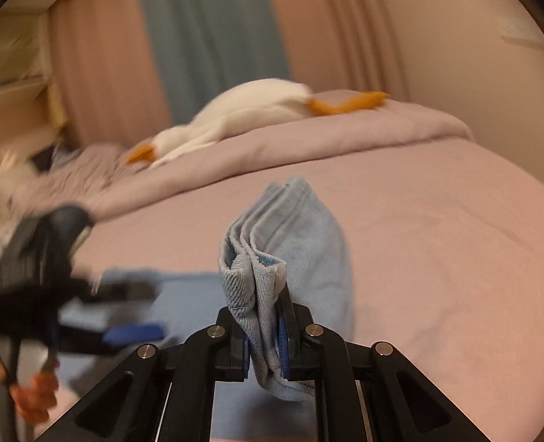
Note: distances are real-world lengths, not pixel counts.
The distance of point (x=321, y=103) from point (x=151, y=293) is about 66.6 centimeters.
The camera sees point (x=284, y=106) at a depth of 62.9 centimeters.
Between point (x=131, y=204) and point (x=195, y=326), the one lying at greater depth is point (x=131, y=204).
Seen from the camera, point (x=151, y=293) lies at a depth of 22.9 centimeters.
From where the picture was taken, point (x=309, y=32) is about 97.6 centimeters away.
